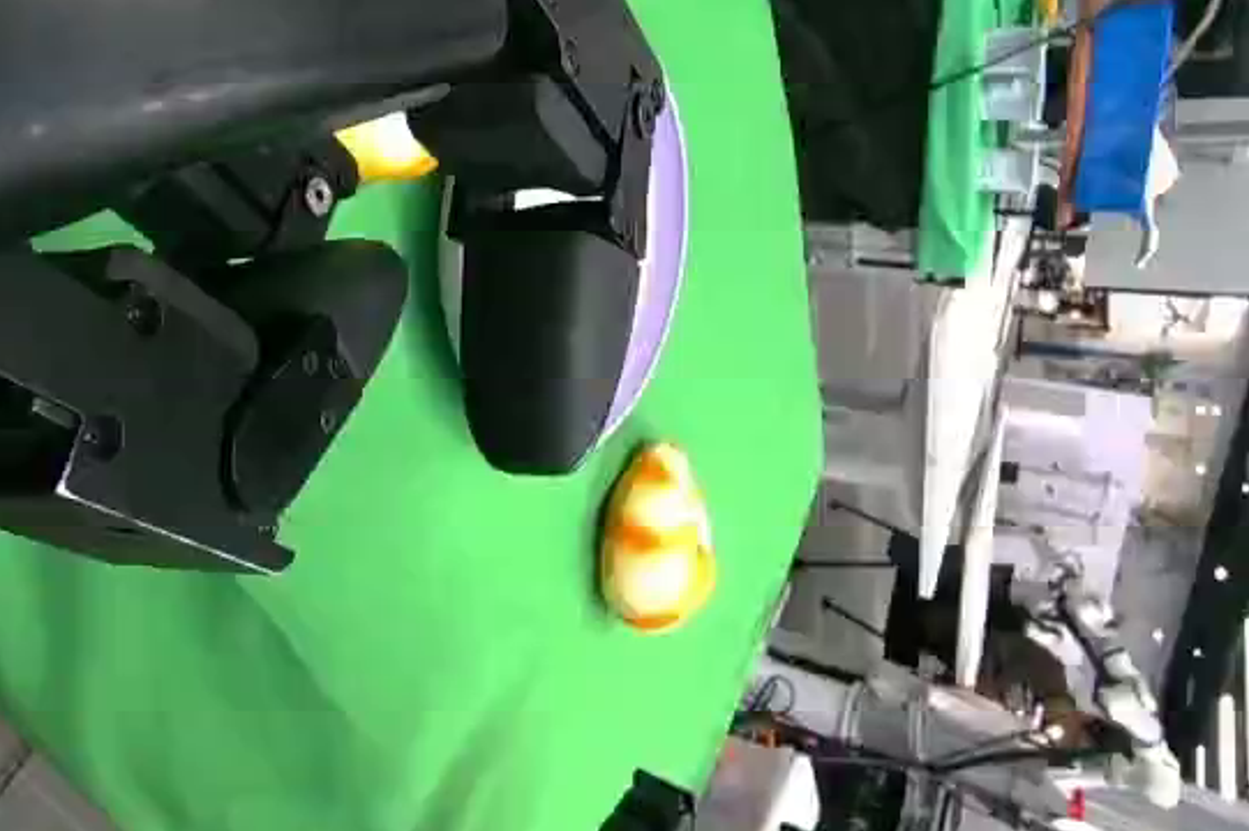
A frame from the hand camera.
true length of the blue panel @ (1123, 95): 24.3 cm
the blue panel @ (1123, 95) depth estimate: 103.8 cm
